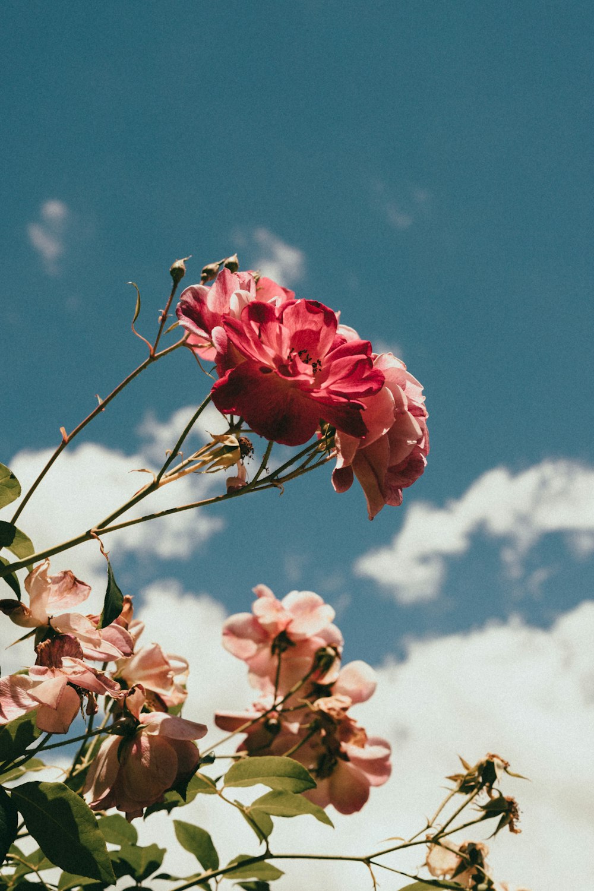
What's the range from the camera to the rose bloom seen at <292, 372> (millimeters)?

415 millimeters

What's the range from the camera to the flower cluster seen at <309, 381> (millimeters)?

414 millimeters

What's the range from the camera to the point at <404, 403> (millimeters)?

435 millimeters

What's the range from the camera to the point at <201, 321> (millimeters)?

453 millimeters

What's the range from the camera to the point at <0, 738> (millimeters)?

433 millimeters

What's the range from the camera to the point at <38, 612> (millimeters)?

454 millimeters

